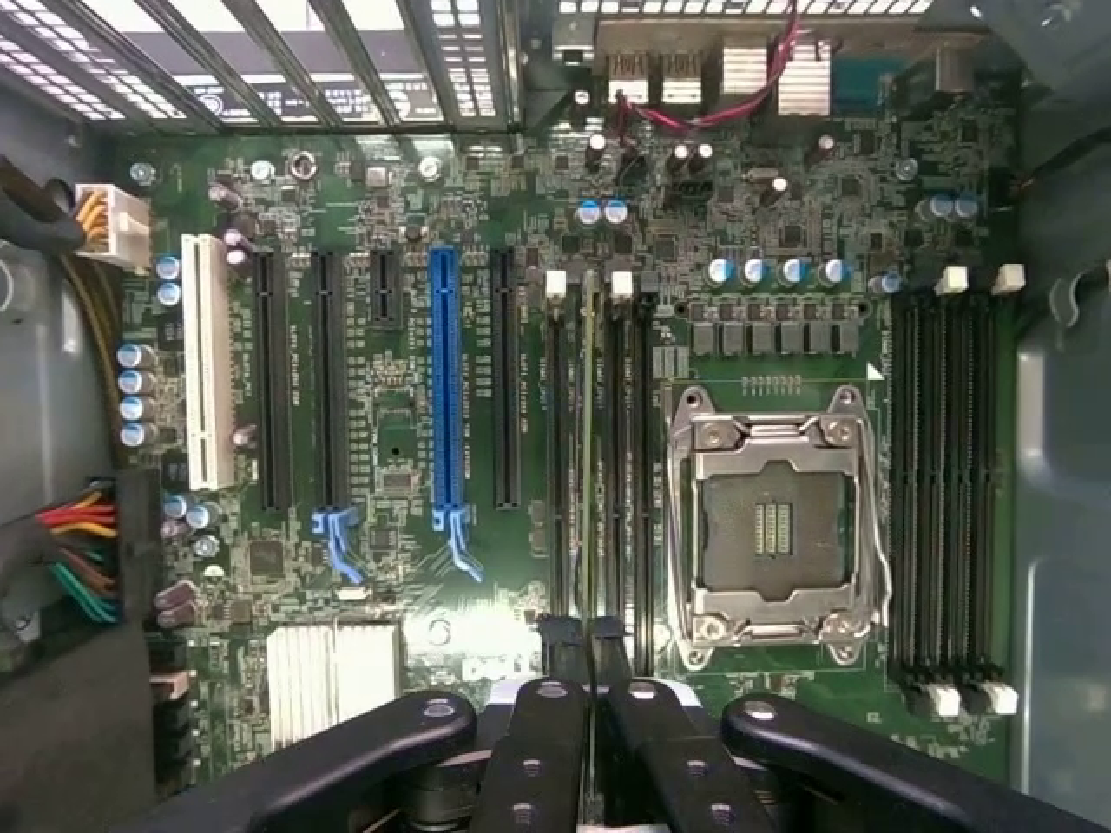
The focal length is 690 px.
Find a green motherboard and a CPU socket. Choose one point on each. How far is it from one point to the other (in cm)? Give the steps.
Green motherboard: pixel (568, 394), depth ≈ 24.5 cm
CPU socket: pixel (776, 563), depth ≈ 24.8 cm
Gap in the image plane ≈ 9.7 cm
Depth gap = 24.8 − 24.5 = 0.3 cm
Distance = √(gap in the image plane² + depth gap²) = √(9.7² + 0.3²) = 9.7 cm
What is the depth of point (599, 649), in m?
0.135
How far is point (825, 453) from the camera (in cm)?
24.2
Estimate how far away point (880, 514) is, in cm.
25.0
